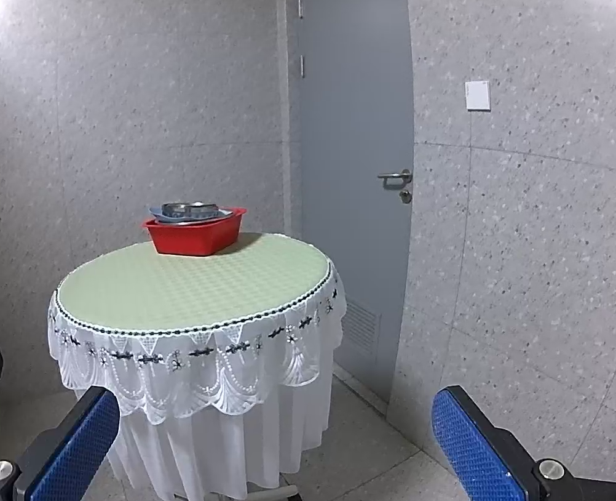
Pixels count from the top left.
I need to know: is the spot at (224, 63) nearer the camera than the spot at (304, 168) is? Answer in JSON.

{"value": true}

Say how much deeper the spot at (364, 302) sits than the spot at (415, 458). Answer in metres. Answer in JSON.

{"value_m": 0.38}

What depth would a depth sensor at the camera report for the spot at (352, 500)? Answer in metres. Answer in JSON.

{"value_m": 1.13}

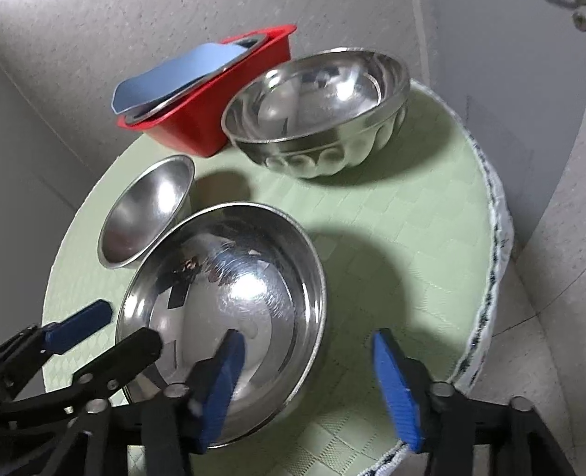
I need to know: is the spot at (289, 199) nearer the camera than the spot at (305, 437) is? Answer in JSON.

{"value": false}

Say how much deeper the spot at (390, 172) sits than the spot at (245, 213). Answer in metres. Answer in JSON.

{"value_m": 0.05}

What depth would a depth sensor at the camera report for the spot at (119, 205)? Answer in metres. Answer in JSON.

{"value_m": 0.24}

